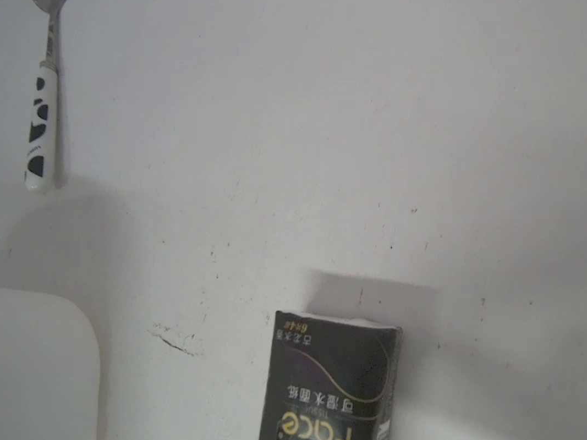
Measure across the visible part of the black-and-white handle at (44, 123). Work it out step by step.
Physical size ≈ 8.0 cm
Opposite edges: (37, 192), (51, 68)
Size in pixels = √((51 − 37)² + (192 − 68)²) = 125 px
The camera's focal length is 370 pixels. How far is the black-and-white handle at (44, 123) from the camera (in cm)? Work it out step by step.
Distance = focal length × physical size / size in pixels = 370 × 8.0 / 125 = 23.7 cm
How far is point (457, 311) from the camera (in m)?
0.136
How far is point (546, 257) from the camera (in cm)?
12.8
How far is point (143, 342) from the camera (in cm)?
18.9
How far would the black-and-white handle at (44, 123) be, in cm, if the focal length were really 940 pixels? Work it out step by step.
Distance = focal length × physical size / size in pixels = 940 × 8.0 / 125 = 60.2 cm
